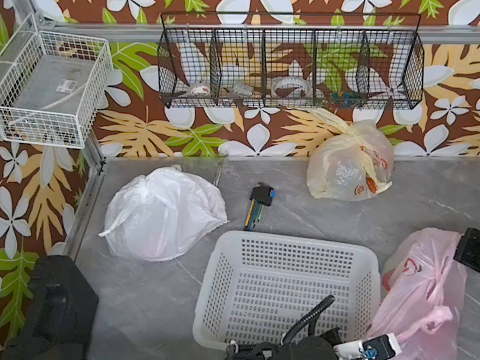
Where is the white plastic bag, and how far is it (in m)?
(184, 210), 0.966 m
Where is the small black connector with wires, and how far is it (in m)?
(261, 196), 1.124 m
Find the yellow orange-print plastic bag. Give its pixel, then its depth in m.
(354, 164), 1.068 m
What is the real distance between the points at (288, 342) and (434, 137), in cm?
87.8
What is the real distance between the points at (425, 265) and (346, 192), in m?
0.315
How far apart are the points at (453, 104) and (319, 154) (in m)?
0.387
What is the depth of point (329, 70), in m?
1.006
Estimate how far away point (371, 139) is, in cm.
110.1
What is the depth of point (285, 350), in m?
0.530
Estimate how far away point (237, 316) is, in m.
0.928
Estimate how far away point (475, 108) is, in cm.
113.6
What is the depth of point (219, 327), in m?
0.894
